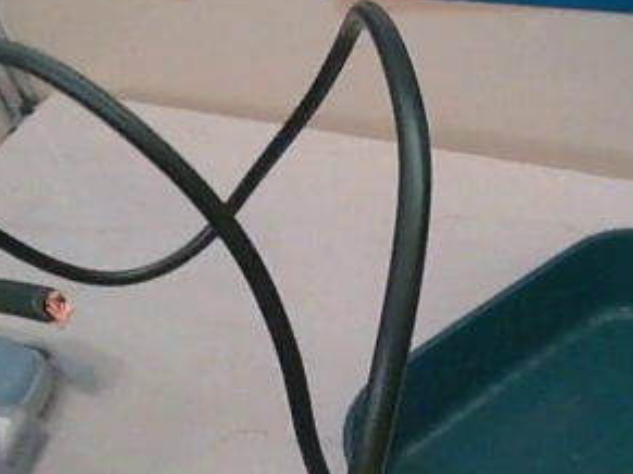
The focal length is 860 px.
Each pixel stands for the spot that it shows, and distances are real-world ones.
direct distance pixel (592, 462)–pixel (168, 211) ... 400 millimetres
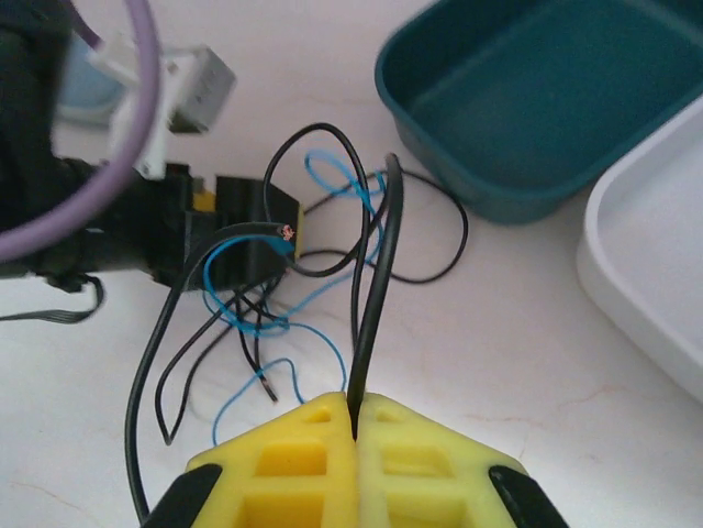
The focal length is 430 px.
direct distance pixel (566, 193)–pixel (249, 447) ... 221 millimetres
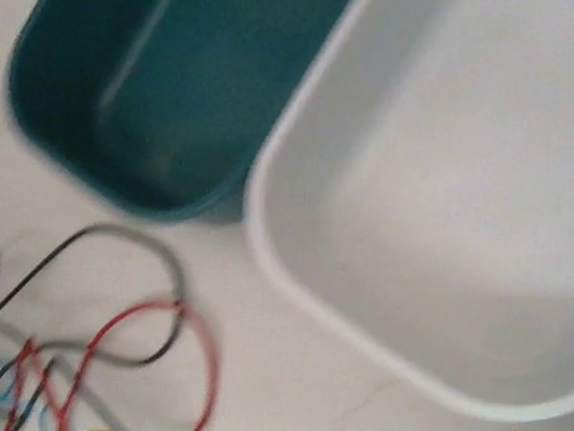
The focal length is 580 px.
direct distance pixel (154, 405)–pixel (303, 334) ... 96 millimetres
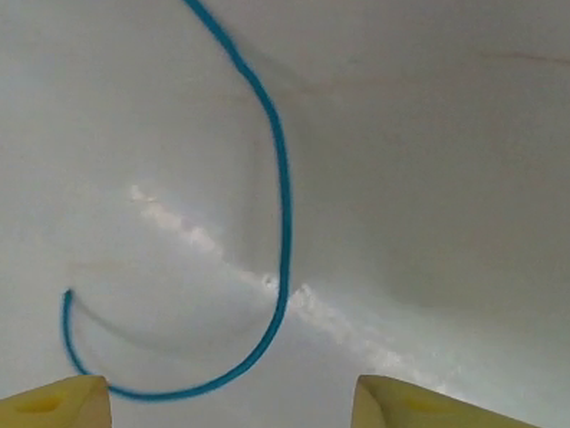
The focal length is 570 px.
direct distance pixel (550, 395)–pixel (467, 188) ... 43 millimetres
